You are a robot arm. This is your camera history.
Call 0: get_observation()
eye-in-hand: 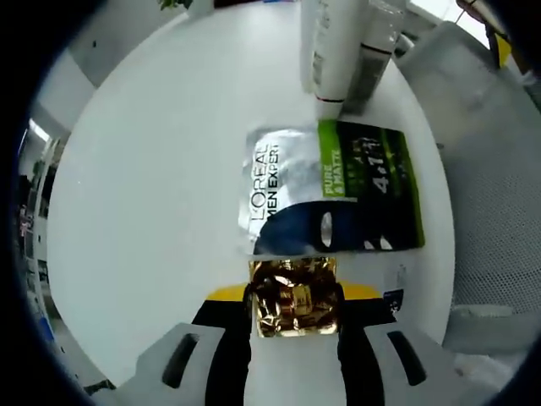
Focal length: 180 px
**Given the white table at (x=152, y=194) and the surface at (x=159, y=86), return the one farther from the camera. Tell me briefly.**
The more distant is the surface at (x=159, y=86).

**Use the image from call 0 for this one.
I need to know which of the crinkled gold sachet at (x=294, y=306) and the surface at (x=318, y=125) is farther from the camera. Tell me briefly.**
The surface at (x=318, y=125) sits farther back.

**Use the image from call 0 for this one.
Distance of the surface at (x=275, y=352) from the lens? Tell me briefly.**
I'd estimate 10.9 cm.

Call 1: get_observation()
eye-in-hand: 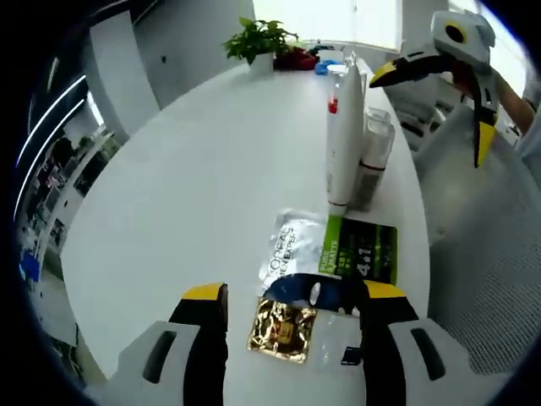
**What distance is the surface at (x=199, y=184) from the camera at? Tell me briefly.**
29.4 cm from the camera.

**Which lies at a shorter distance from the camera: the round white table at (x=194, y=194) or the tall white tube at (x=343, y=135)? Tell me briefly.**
It's the tall white tube.

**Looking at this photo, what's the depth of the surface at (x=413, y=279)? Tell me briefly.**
The depth is 16.4 cm.

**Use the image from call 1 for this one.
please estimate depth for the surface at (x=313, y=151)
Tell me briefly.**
Roughly 30.7 cm.

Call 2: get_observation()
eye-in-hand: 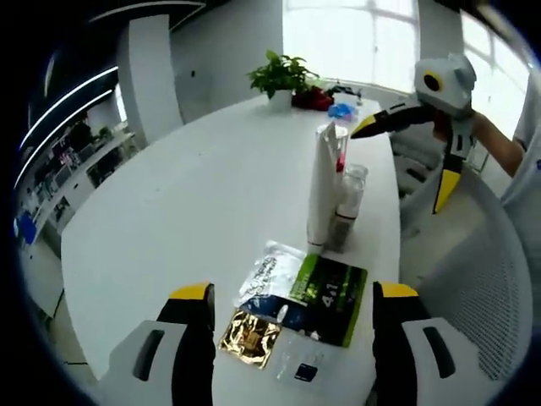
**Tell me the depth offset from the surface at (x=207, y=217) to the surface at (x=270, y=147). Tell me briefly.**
It's 21.2 cm deeper.

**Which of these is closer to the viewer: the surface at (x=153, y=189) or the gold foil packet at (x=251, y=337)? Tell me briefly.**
the gold foil packet at (x=251, y=337)

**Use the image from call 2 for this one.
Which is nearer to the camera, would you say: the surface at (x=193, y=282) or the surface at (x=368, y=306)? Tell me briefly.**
The surface at (x=368, y=306) is closer to the camera.

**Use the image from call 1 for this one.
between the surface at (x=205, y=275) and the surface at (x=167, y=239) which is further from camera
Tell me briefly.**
The surface at (x=167, y=239), by depth.

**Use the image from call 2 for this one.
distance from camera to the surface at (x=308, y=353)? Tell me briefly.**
Roughly 15.9 cm.

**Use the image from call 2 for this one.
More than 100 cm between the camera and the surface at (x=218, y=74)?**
Yes.

